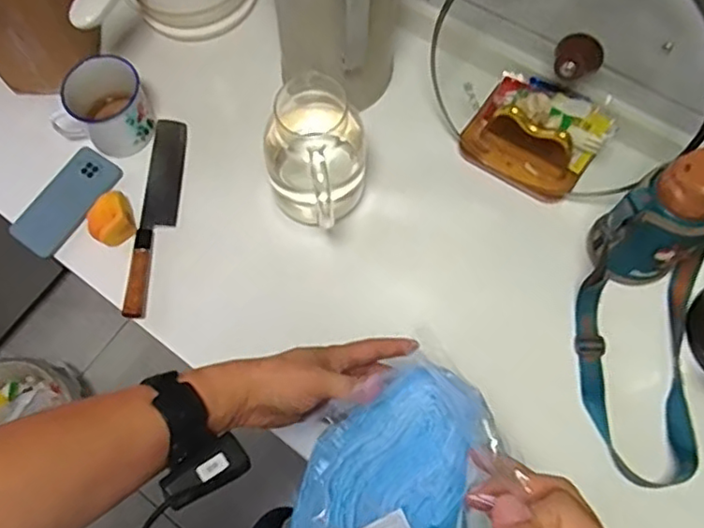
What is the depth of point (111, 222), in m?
0.83
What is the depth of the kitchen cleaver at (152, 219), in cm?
86.4
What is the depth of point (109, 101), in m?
0.84
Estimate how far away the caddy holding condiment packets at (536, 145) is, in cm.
80.7
